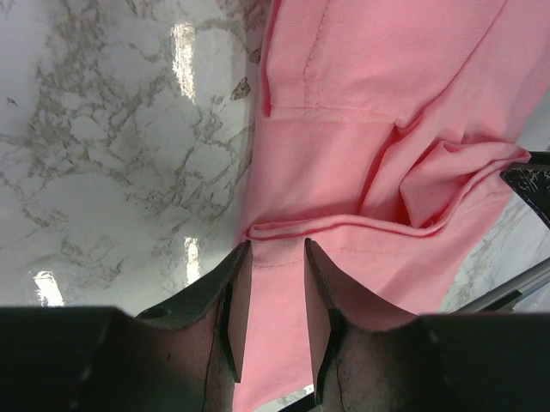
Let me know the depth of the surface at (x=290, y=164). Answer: About 0.136 m.
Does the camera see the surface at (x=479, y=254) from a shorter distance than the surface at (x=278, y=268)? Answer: No.
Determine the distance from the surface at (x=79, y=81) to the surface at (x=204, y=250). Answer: About 0.081 m.
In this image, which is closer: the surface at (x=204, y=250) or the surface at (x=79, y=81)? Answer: The surface at (x=79, y=81).
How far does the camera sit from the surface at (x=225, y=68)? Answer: About 0.108 m.
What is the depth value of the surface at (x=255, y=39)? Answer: About 0.108 m.
